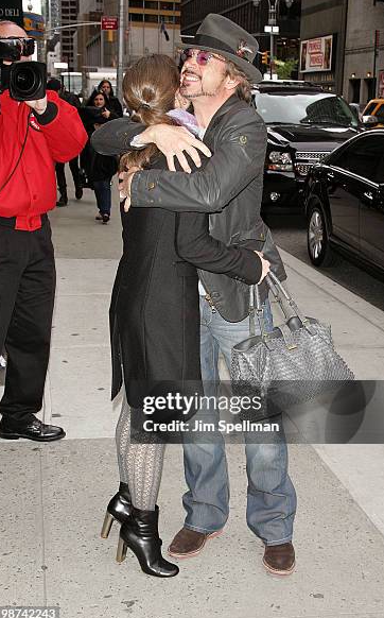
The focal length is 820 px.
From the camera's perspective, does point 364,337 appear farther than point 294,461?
Yes

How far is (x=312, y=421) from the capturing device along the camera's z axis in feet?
15.4

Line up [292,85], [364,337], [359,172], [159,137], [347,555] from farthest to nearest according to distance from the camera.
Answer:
[292,85] > [359,172] > [364,337] > [347,555] > [159,137]

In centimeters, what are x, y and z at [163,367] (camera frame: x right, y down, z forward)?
(-10, 21, 286)

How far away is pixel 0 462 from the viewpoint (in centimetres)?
409

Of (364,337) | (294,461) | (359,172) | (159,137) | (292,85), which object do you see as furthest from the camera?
(292,85)

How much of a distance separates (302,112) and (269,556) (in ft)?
34.9

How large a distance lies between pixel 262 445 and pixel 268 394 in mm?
279

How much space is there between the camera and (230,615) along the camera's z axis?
2.93 meters

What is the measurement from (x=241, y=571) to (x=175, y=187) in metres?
1.55

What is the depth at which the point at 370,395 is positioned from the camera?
513cm

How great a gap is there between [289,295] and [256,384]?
340 mm

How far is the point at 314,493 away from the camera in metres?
3.84

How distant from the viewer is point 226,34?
287 cm

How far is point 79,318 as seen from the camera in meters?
6.62

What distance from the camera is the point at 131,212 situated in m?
2.79

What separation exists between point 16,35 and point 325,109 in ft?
32.8

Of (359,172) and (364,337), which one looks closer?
(364,337)

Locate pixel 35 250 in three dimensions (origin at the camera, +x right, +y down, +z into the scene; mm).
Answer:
(-769, -289, 4028)

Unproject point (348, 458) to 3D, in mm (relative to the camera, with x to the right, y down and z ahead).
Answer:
(806, 767, 4221)

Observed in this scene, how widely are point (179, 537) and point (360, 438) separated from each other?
1.51 m

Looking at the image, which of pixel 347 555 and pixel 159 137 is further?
pixel 347 555

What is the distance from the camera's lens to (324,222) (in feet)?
29.9
